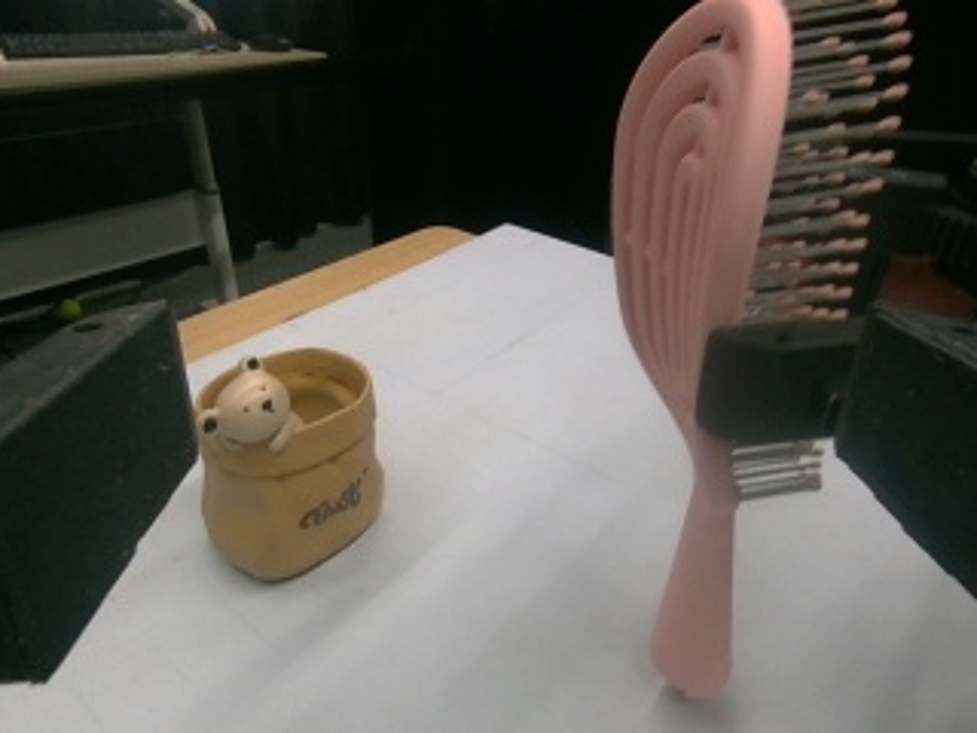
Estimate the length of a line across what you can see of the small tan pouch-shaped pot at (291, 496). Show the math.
Physical size: about 7.2 cm
Opposite edges: (204, 475), (374, 453)
Size in the image = sqrt((374 - 204)^2 + (475 - 453)^2) = 171 px
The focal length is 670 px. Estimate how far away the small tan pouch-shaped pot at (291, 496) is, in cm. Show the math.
Depth = focal length * physical size / size in the image = 670 * 7.2 / 171 = 28.2 cm
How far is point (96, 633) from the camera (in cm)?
27.3
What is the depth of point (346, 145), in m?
2.49
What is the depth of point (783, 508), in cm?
35.0
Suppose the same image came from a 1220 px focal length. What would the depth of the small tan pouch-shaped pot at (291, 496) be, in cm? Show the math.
Depth = focal length * physical size / size in the image = 1220 * 7.2 / 171 = 51.4 cm
